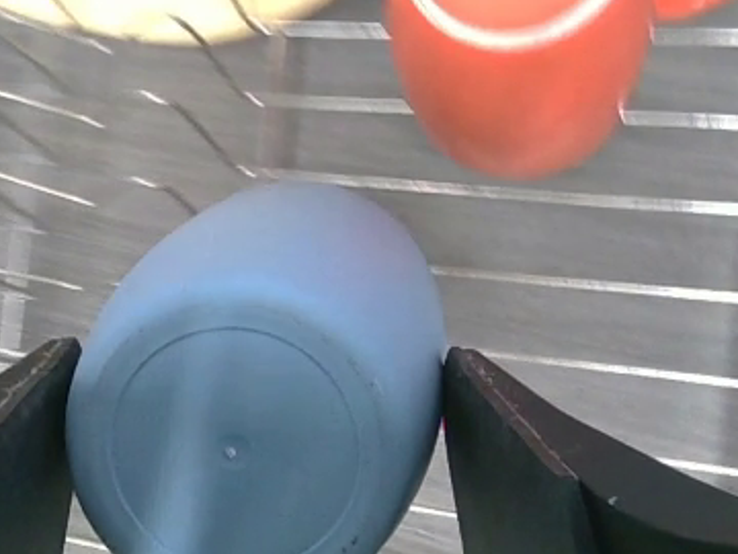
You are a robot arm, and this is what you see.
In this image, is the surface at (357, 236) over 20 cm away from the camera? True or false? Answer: False.
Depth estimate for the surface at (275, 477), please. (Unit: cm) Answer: 11.2 cm.
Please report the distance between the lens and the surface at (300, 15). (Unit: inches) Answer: 13.5 in.
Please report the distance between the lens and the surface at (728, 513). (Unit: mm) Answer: 75 mm.
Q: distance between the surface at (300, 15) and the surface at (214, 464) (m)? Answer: 0.269 m.
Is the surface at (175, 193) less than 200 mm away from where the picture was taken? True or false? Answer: False.
